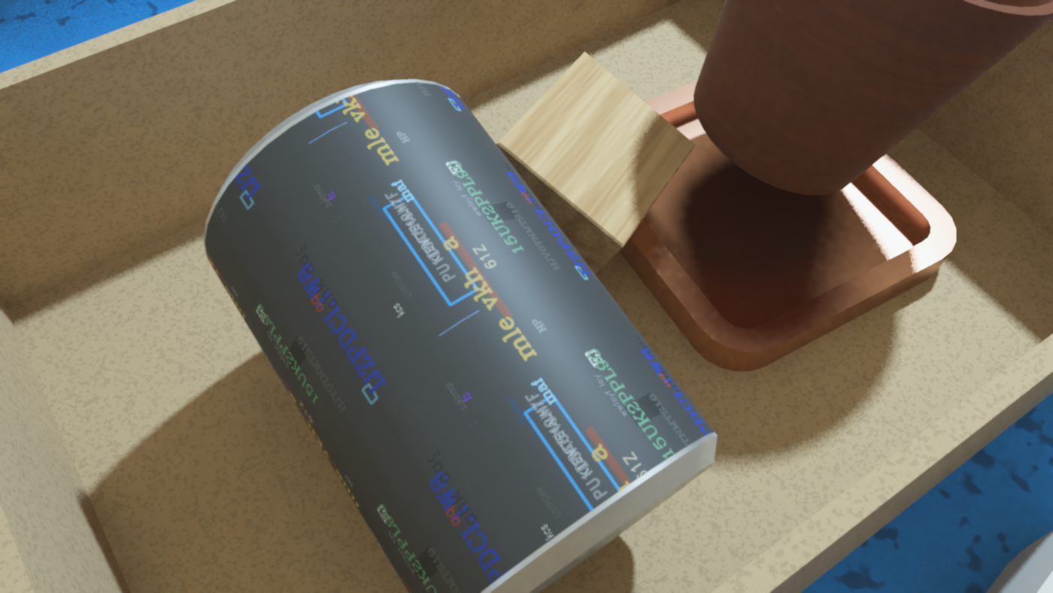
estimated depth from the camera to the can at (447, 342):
170 mm
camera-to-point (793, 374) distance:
259 mm
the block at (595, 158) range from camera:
246 mm
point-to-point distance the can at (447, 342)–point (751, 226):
148 mm
